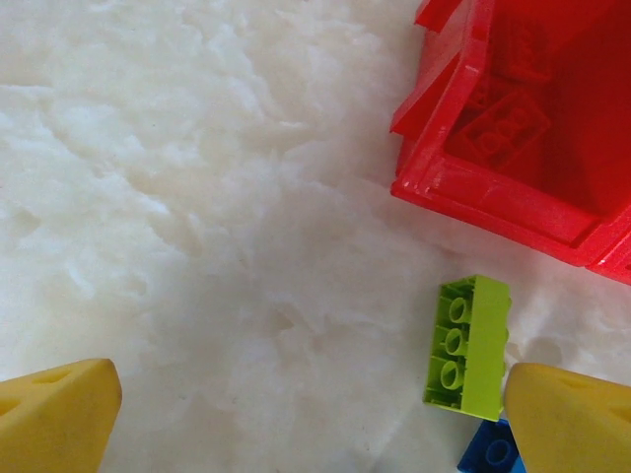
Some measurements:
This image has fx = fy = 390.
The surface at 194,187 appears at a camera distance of 8 in.
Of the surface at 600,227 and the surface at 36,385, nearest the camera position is the surface at 36,385.
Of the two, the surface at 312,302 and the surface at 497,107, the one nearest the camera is the surface at 312,302.
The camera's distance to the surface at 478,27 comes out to 6 in.
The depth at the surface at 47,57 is 8 in.
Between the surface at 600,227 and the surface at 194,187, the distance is 8 in.
